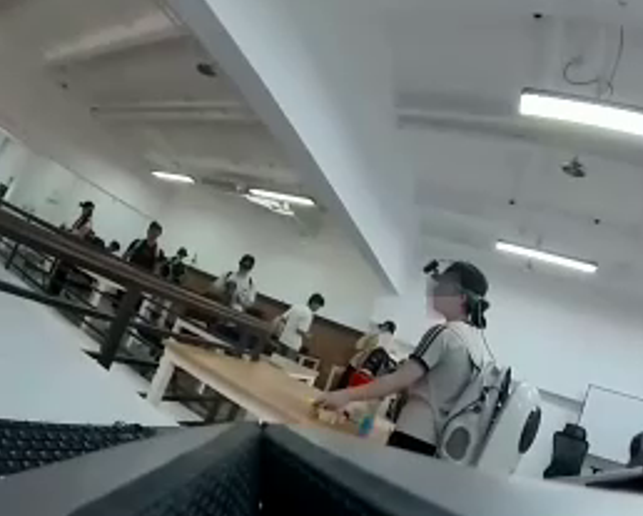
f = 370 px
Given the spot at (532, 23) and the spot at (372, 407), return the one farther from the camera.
the spot at (532, 23)
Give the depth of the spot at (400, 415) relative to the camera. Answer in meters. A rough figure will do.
around 1.5 m
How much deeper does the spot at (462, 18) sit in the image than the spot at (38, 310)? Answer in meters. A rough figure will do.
around 1.3 m
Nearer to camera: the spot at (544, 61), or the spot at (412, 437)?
the spot at (412, 437)
